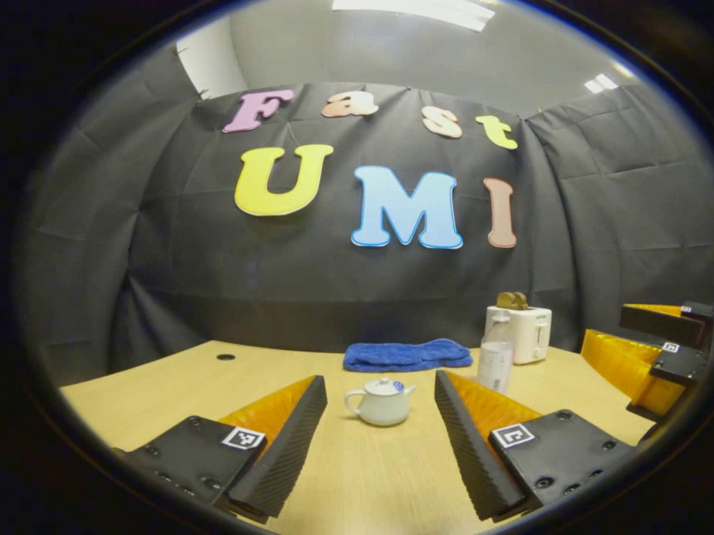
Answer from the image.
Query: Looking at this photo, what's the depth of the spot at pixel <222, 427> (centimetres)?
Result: I'd estimate 6.3 cm.
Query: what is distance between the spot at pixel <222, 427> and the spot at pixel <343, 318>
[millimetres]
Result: Somewhere around 671 mm.
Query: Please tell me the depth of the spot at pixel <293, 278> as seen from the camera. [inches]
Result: 29.0 in.
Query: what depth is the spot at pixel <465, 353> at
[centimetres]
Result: Close to 56.4 cm.
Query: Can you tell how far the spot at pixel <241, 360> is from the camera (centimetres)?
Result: It's 55.9 cm away.
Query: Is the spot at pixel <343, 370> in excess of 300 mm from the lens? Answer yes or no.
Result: Yes
